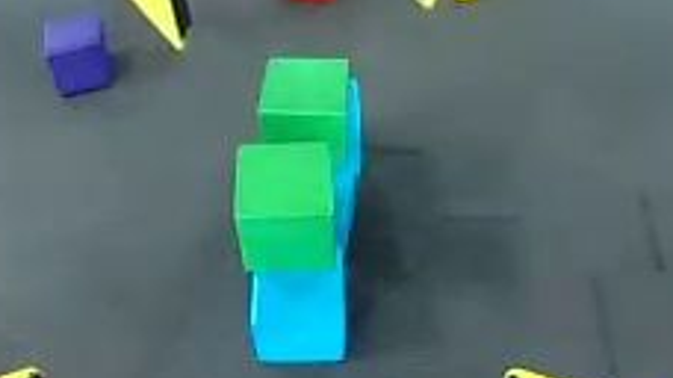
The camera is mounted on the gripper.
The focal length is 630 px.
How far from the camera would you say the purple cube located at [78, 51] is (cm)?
Its depth is about 30.0 cm.
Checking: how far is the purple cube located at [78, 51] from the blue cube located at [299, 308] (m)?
Roughly 0.184 m.
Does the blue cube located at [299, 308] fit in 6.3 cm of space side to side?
yep
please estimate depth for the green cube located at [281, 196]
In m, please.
Looks like 0.186 m.
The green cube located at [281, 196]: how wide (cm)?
Maybe 2.9 cm.
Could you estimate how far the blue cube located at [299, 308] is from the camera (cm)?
Estimated at 19.4 cm.
